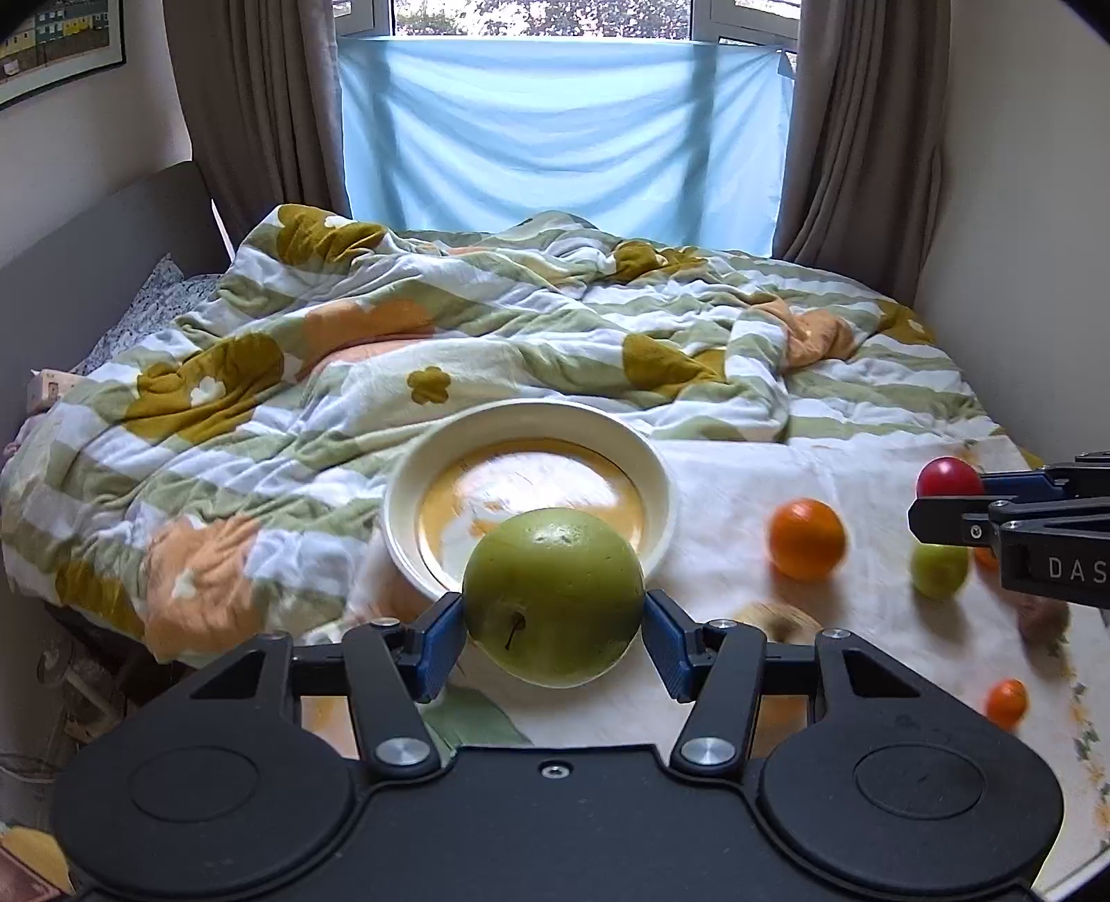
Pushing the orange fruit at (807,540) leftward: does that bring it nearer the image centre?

yes

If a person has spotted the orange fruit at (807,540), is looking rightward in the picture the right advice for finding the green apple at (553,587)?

no

